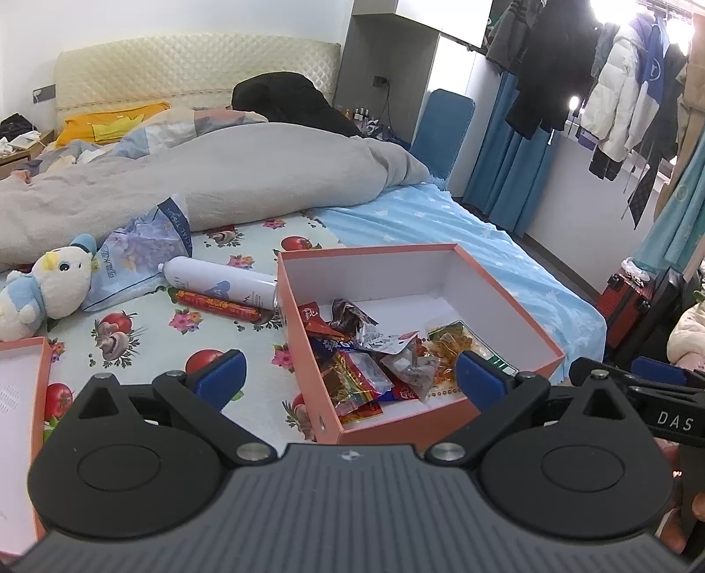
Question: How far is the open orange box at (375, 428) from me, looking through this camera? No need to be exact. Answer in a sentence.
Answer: The open orange box at (375, 428) sits 28 cm from the camera.

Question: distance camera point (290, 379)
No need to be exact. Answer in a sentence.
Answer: The camera is separated from point (290, 379) by 44 cm.

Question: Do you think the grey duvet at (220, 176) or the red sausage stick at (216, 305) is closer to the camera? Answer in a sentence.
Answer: Of the grey duvet at (220, 176) and the red sausage stick at (216, 305), the camera is closer to the red sausage stick.

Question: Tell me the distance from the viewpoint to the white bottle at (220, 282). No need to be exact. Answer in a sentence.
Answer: The photo places the white bottle at (220, 282) at a depth of 52 cm.

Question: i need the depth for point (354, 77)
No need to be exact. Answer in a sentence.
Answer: As far as I can tell, point (354, 77) is 200 cm from the camera.

